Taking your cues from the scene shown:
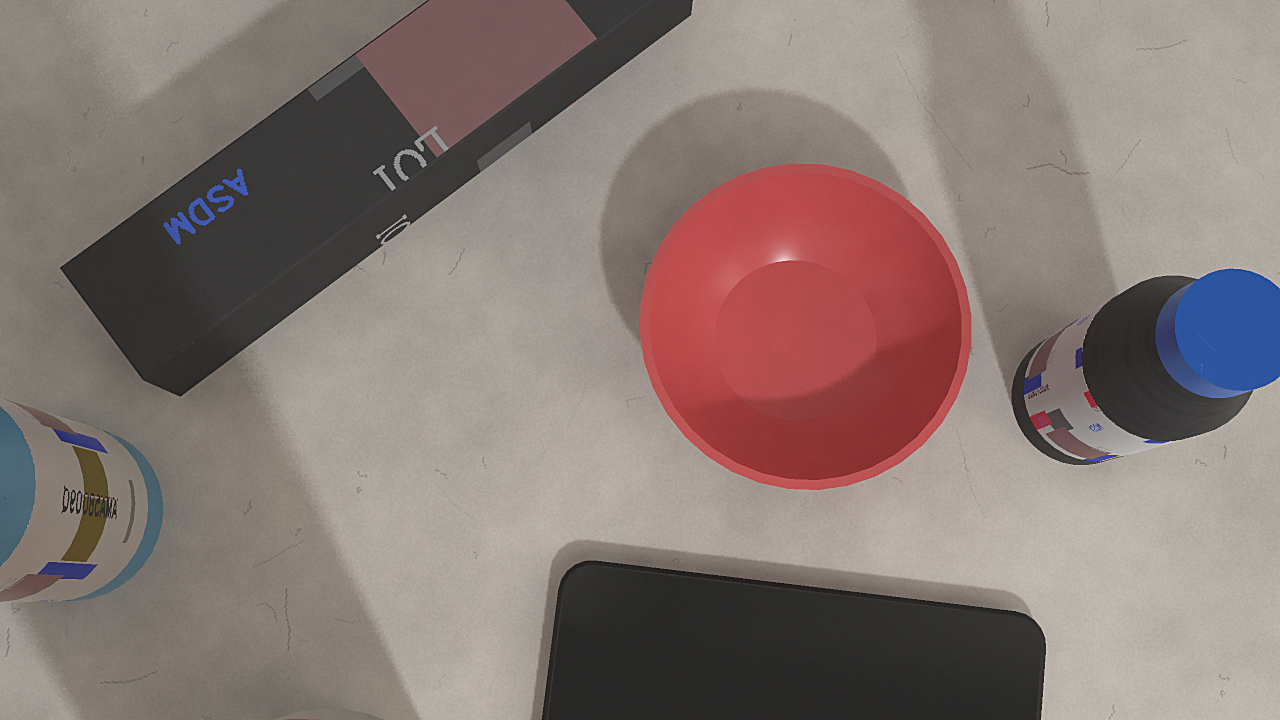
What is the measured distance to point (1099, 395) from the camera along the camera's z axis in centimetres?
38.7

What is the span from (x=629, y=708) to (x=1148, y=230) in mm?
231

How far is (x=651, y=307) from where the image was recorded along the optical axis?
1.442 feet

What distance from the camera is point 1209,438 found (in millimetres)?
465

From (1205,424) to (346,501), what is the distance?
25.8 centimetres

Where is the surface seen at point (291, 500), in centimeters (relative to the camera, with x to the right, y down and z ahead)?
(-11.2, 4.5, 45.9)

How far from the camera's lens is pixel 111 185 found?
47.6cm

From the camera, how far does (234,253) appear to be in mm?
433

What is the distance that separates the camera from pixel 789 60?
1.591ft

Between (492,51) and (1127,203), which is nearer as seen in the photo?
(492,51)

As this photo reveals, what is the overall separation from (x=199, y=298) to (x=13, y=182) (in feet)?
0.32

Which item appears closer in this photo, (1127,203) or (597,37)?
(597,37)

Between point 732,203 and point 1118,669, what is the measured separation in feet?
0.63

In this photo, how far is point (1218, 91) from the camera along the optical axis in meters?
0.48

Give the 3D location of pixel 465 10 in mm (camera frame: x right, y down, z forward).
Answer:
(-54, -109, 447)

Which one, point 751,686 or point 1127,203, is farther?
point 1127,203

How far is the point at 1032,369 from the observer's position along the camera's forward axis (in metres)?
0.45

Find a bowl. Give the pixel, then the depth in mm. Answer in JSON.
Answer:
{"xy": [805, 326], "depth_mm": 466}
